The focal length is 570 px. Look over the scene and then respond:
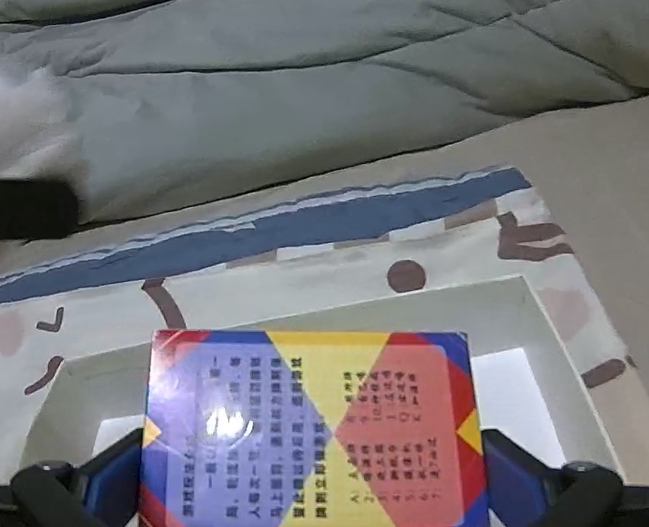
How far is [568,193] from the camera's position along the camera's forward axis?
430 millimetres

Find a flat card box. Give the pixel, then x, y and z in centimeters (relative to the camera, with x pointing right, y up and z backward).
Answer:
[314, 439], at (-0.2, -3.9, -12.1)

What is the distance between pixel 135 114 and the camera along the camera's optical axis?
55.3 cm

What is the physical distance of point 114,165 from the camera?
54.4cm

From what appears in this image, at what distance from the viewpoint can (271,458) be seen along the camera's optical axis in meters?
0.118

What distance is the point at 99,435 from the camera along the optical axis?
318 mm

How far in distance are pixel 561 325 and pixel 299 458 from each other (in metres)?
0.217

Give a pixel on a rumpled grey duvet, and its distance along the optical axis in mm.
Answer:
(386, 21), 524 mm

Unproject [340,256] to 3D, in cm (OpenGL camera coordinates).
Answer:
(1.1, 0.5, -38.2)

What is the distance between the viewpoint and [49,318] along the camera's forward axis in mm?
388

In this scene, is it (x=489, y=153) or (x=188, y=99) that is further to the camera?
(x=188, y=99)

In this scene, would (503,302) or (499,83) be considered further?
(499,83)

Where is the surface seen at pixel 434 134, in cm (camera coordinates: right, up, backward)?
(10.8, 12.7, -54.0)

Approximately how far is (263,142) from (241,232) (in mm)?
114

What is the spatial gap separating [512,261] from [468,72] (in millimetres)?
261

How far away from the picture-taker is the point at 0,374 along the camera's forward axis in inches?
14.31

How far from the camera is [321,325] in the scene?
30.1 cm

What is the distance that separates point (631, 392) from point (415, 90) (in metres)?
0.379
